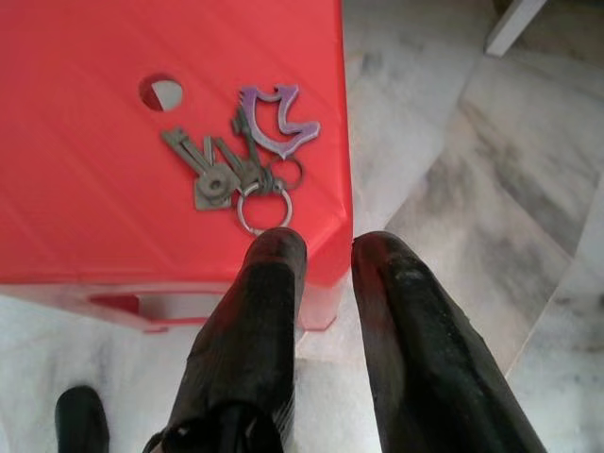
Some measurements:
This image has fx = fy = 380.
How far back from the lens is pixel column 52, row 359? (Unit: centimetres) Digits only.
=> 62.4
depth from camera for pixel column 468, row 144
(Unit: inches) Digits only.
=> 30.4
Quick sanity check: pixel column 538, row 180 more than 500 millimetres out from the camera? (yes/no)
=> yes
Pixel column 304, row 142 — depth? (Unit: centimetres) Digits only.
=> 25.4
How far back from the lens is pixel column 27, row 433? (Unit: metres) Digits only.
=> 0.597
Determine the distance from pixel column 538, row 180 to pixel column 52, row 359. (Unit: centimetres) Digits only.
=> 94.7
